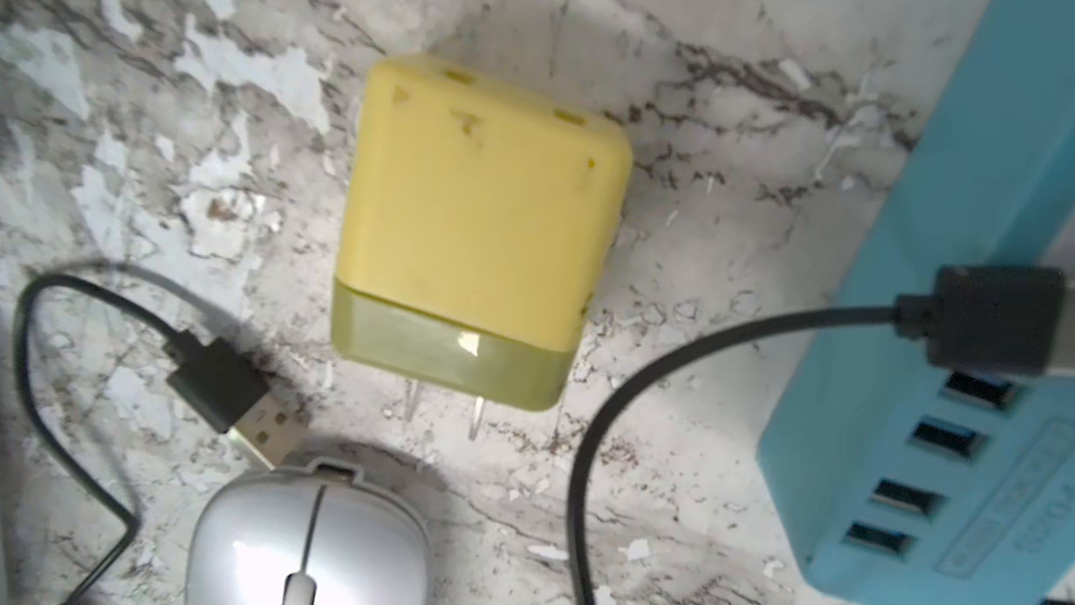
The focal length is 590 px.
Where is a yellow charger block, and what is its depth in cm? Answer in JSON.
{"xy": [489, 174], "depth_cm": 8.4}
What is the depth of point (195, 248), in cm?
12.0
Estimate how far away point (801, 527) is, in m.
0.112
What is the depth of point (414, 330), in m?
0.094
